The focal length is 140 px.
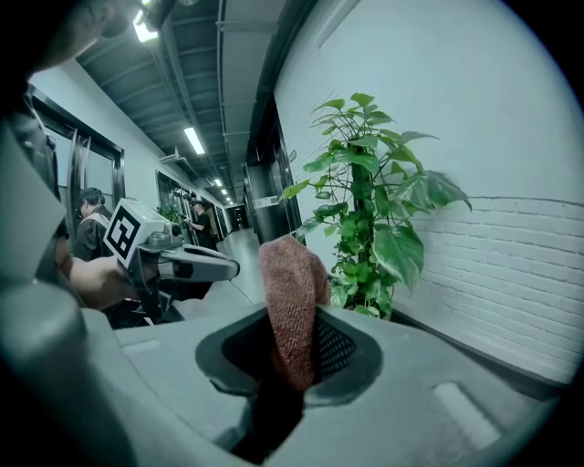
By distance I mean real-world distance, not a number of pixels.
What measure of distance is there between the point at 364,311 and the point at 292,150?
2.075 meters

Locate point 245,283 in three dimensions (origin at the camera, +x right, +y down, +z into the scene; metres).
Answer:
(-0.822, 0.845, 2.224)

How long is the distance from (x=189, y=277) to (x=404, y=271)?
1.681 feet

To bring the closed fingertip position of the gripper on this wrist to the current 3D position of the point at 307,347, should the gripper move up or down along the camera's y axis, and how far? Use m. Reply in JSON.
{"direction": "down", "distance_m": 0.023}

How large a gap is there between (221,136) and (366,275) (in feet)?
12.335

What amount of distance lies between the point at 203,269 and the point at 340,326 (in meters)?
0.179

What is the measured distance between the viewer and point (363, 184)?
0.545m

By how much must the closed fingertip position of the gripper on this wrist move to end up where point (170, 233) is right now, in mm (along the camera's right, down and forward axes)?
(-187, -53, 67)

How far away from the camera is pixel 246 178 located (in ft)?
10.925

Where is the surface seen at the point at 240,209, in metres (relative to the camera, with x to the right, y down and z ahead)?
(-1.855, -0.862, 4.578)

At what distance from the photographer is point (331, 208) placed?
0.732 m

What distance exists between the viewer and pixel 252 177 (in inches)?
130.03

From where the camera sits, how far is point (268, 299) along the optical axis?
0.083 m

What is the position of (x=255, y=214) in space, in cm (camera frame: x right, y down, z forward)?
(-96.0, -48.9, 340.9)

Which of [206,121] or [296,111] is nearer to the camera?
[296,111]

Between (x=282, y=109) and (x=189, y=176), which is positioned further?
(x=189, y=176)

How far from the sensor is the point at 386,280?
0.570 meters

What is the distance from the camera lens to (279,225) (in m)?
3.566

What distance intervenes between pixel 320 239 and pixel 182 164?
13.660 feet

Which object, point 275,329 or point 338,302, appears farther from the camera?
point 338,302

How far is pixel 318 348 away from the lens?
79mm

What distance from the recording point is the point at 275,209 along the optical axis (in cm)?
349.7

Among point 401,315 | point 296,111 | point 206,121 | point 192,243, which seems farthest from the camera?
point 192,243

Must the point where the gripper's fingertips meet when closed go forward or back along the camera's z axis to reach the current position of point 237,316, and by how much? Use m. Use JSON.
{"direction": "back", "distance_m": 0.037}

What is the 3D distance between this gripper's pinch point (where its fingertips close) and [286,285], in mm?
25

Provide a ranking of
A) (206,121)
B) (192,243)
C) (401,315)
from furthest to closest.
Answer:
1. (192,243)
2. (206,121)
3. (401,315)

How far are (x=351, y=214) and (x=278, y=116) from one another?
7.773 feet
